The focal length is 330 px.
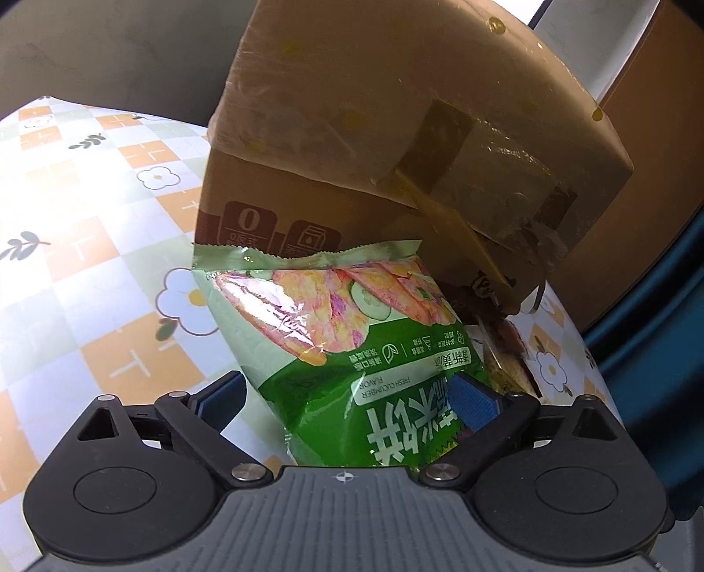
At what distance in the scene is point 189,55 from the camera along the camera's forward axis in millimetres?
818

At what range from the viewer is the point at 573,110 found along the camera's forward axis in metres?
0.14

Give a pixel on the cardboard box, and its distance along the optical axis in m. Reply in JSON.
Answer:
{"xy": [273, 206], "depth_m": 0.197}

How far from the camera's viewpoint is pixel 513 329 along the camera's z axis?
0.961ft

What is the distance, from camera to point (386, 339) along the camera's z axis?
128mm

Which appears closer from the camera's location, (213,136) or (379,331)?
(379,331)

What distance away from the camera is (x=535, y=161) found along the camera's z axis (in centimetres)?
17.7

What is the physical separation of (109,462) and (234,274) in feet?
0.31

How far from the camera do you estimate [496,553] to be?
0.04m

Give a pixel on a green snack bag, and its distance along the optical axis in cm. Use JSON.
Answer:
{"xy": [352, 352], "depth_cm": 12.1}

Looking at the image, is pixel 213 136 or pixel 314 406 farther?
pixel 213 136

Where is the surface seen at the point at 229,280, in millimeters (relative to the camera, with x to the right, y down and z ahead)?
(-51, -9, 133)

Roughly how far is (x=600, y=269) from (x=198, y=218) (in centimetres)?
70.5

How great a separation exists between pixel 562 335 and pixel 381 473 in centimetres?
43.2

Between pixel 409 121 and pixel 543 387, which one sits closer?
pixel 409 121

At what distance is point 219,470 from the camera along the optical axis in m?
0.06

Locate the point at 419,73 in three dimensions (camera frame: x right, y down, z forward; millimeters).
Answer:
(33, -115, 139)

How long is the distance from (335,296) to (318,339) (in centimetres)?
2.1

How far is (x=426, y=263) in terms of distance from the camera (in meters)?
0.24
